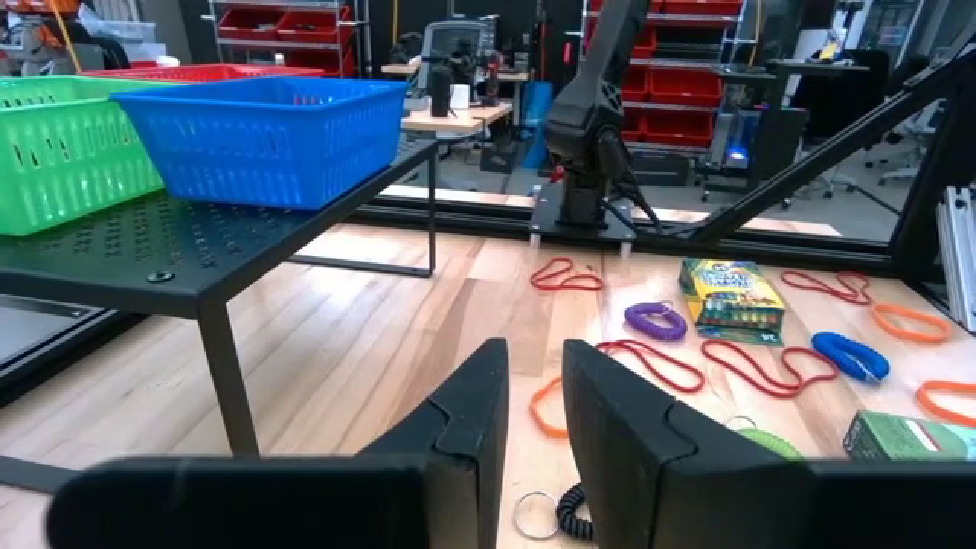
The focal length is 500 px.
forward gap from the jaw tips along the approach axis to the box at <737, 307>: 30 centimetres
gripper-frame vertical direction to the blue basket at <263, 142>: up
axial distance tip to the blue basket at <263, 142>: 15 centimetres
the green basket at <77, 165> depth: 24 centimetres
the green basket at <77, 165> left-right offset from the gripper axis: 21 centimetres left
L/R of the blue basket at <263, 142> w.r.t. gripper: left
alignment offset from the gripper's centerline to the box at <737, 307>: 20 centimetres right / 11 centimetres down
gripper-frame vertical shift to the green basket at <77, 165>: 3 centimetres up
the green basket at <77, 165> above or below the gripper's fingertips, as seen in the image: above
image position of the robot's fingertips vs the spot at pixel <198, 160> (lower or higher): lower
